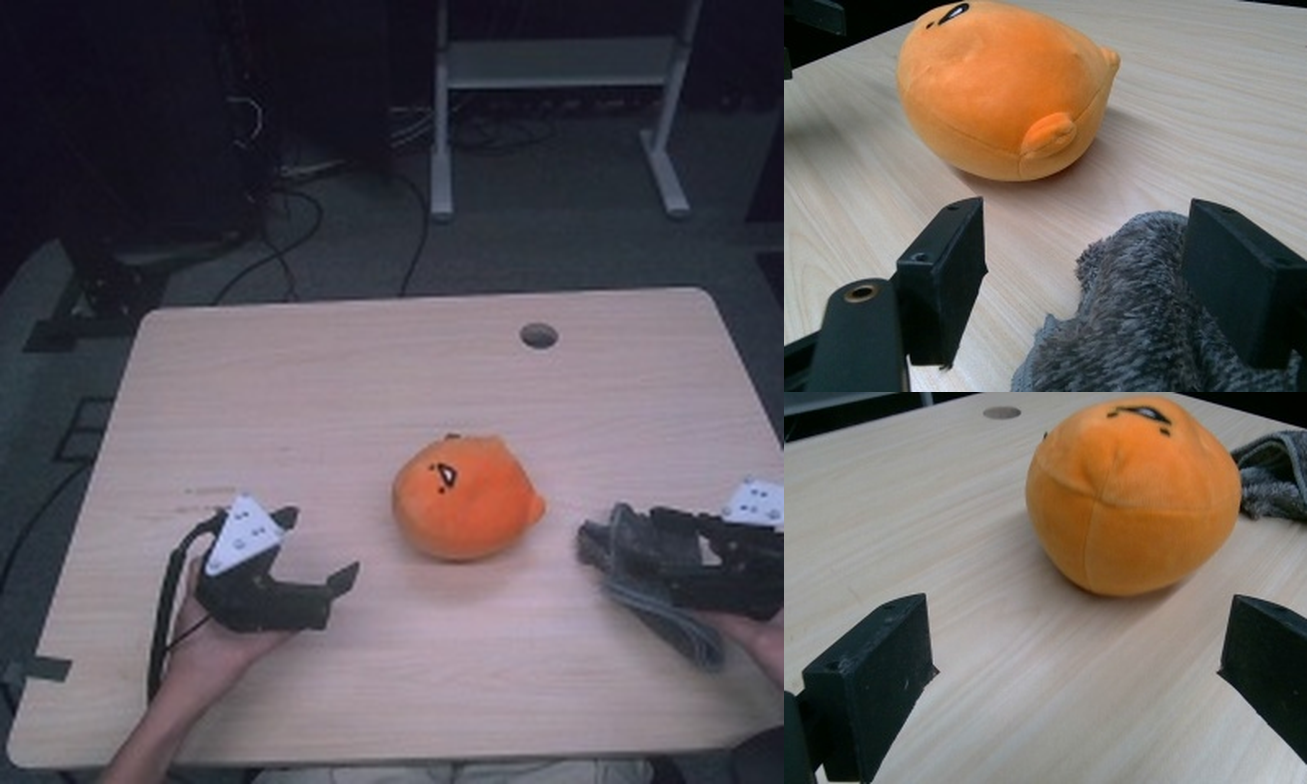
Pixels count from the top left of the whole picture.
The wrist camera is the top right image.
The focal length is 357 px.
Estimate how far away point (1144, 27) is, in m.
0.426
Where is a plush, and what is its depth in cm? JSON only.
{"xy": [1002, 90], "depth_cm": 19.4}
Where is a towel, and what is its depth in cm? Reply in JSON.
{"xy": [1146, 335], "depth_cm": 10.2}
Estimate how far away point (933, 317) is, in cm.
6.8
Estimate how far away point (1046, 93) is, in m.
0.195
